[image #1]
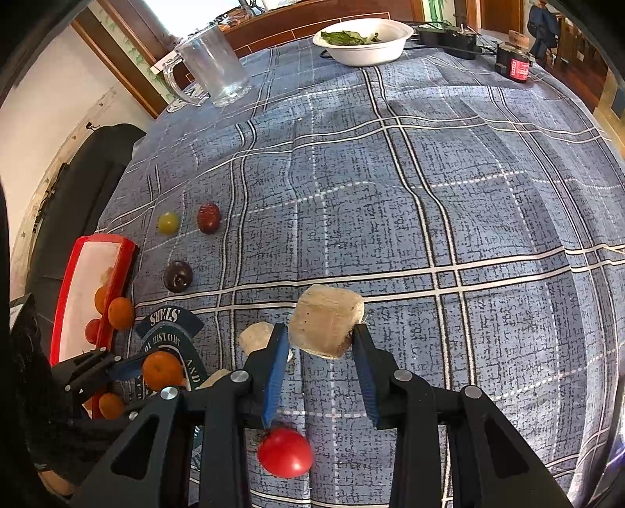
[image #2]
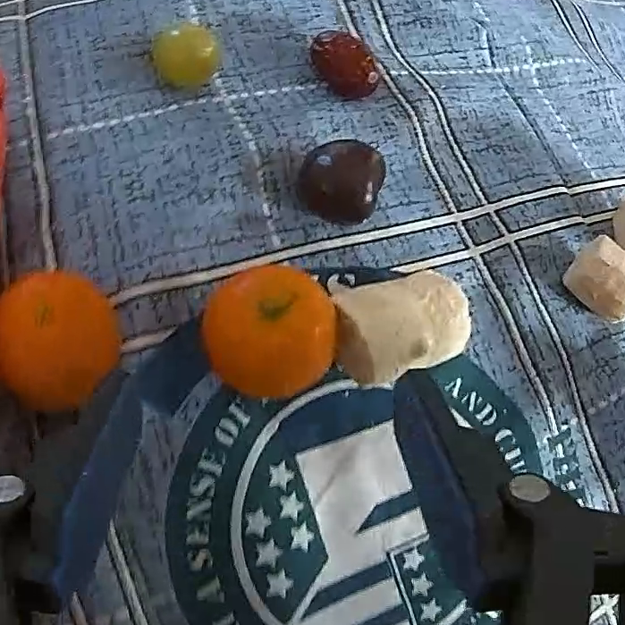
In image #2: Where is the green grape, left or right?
Left
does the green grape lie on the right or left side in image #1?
Left
